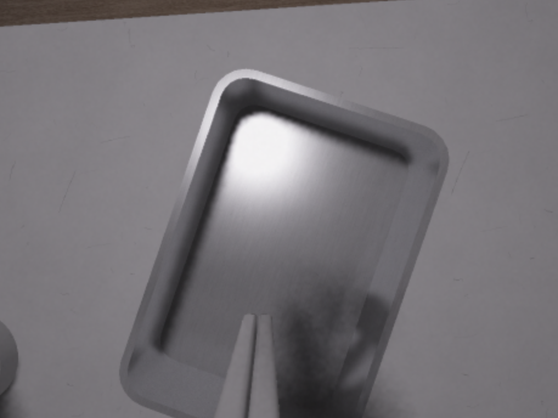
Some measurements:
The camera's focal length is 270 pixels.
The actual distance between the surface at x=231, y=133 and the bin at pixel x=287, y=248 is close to 12.1 cm.
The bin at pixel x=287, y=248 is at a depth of 25.5 cm.
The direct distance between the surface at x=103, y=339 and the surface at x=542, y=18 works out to 51.3 cm.
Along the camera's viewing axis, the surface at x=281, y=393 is 25.3 cm out.
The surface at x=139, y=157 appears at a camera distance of 26.4 cm.
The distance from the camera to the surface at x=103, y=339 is 26.3 cm.
